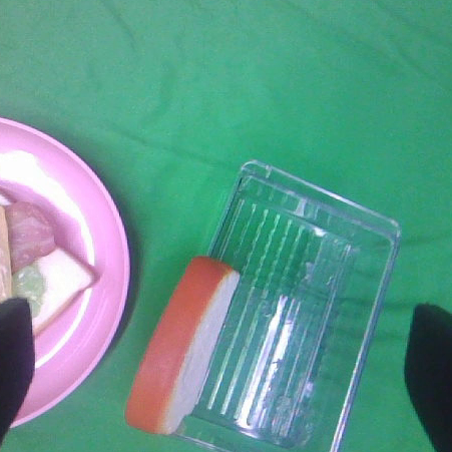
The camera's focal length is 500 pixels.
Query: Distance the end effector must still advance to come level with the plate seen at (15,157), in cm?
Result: I'd say 25.1 centimeters.
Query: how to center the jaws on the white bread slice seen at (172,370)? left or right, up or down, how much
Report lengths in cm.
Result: Roughly 2.4 centimeters left and 9.3 centimeters down.
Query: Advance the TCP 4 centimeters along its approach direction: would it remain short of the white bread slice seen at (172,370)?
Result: Yes
